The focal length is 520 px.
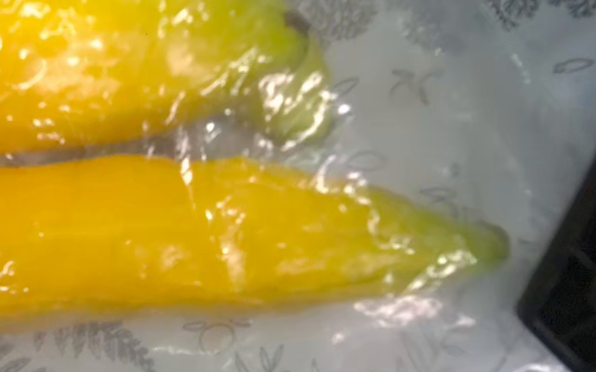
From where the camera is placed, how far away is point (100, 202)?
95mm

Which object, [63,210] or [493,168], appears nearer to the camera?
[63,210]

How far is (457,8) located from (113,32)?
8.4cm

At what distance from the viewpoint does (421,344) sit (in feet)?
0.380

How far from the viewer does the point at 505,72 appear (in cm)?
13.6

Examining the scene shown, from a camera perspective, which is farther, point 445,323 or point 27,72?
point 445,323

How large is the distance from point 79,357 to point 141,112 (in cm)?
5.7

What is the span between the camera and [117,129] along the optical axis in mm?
102

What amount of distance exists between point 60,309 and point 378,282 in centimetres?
6.3

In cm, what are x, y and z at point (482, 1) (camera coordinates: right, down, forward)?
(4.1, -4.0, 14.2)

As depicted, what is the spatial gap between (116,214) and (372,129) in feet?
0.214

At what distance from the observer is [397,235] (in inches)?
4.21

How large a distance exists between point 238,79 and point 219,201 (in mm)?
25

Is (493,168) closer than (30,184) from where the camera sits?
No

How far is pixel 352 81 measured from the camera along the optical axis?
0.447 feet

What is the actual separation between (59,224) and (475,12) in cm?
10.7

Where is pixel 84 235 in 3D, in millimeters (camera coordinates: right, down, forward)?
(-40, 9, 92)

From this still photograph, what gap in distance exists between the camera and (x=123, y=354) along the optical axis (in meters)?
0.114

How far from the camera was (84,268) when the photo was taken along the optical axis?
0.303ft

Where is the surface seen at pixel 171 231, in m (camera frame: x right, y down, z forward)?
(-0.024, 0.008, 0.096)

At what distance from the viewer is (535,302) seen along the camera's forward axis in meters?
0.112
